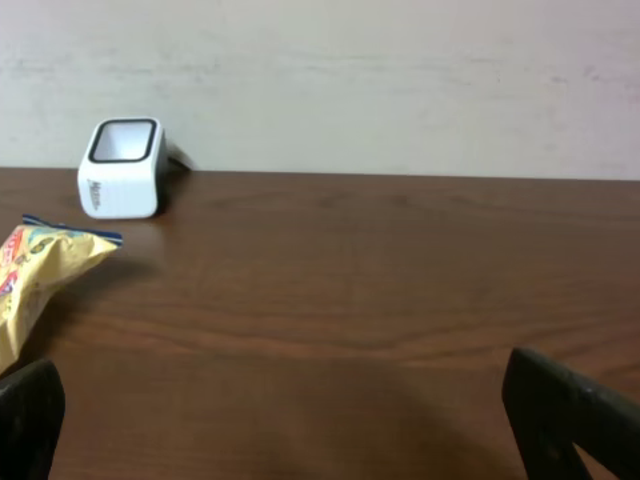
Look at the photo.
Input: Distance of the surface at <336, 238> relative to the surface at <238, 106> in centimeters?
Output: 24.0
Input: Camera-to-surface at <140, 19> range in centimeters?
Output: 51.2
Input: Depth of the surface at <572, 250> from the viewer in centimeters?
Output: 46.0
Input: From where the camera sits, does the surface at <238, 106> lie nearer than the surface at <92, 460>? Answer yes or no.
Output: no
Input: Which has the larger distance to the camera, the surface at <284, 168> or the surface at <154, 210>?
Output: surface at <284, 168>
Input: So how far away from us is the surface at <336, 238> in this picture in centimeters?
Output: 46.6
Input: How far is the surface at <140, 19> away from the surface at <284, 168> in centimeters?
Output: 26.4
